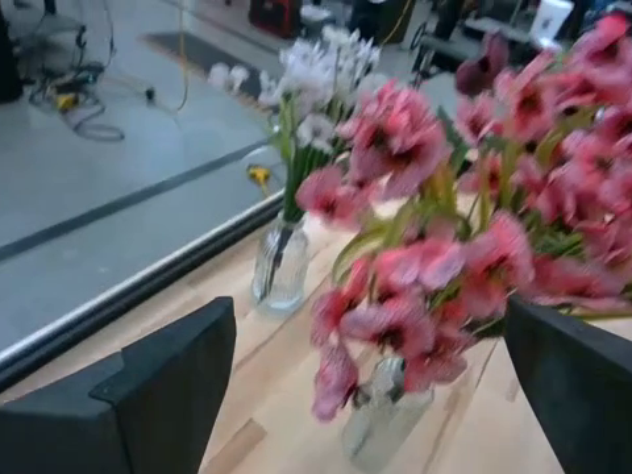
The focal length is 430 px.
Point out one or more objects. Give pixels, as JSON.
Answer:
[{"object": "pink flowers", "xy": [487, 225]}]

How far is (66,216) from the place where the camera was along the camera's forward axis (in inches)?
72.01

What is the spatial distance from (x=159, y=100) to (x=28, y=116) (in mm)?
704

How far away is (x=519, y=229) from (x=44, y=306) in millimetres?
1707

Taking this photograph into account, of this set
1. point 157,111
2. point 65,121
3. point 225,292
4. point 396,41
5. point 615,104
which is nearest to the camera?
point 615,104

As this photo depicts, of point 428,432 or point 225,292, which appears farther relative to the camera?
point 225,292

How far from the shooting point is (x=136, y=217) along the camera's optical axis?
1.894 meters

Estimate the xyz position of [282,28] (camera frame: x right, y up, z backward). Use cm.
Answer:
(-31.0, 193.8, -398.1)

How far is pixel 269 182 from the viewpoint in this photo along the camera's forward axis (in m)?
2.248

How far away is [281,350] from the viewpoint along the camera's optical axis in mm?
487

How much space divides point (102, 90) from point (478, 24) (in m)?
2.324

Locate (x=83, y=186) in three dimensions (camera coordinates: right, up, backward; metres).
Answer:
(-1.062, 0.231, -1.989)

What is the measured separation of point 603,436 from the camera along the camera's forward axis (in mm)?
71

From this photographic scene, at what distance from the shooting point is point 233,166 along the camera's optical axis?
2294 millimetres

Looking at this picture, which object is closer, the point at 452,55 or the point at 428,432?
the point at 428,432

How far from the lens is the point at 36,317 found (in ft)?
4.811

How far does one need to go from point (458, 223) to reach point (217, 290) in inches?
16.24

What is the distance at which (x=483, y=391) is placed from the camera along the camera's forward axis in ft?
1.604
